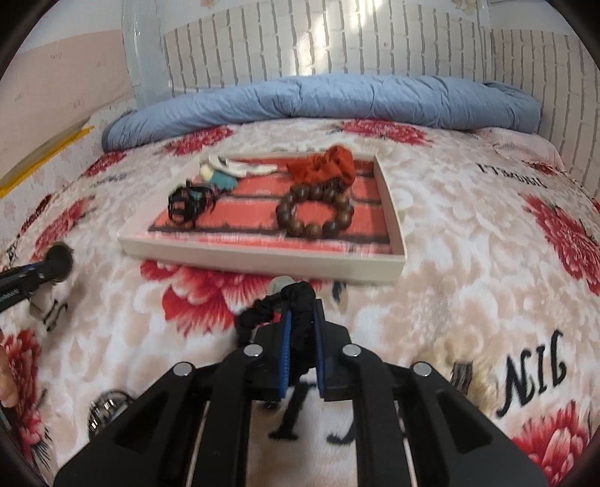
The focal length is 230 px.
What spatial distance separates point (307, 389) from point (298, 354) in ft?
0.23

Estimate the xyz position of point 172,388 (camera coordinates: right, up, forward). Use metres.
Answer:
(-0.039, -0.043, 0.052)

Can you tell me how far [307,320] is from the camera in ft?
0.34

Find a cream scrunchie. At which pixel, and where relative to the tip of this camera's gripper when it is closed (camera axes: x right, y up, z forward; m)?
(465, 371), offset (0.112, -0.050, -0.018)

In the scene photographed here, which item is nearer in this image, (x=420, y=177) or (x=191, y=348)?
(x=191, y=348)

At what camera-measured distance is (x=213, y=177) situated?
1.045 ft

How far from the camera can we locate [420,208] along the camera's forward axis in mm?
275

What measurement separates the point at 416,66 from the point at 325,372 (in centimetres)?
131.1

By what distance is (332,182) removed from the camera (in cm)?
29.7

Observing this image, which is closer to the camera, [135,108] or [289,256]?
[289,256]

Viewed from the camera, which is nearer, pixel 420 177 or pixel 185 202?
pixel 185 202

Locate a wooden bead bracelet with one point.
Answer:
[315,214]

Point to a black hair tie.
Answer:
(302,299)

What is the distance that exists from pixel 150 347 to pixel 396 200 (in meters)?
0.34

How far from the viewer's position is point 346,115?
0.66 meters

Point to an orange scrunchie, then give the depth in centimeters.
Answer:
[326,167], 30.2 centimeters

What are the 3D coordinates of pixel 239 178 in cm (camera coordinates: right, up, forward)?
(-10.1, 11.1, 36.3)

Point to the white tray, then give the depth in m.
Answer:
[263, 259], 0.200 m

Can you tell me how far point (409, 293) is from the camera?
190 mm

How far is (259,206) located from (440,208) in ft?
0.81

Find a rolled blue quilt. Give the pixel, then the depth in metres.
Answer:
[338, 97], 0.634 metres

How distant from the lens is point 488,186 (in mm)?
318

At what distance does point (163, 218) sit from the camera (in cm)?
30.2
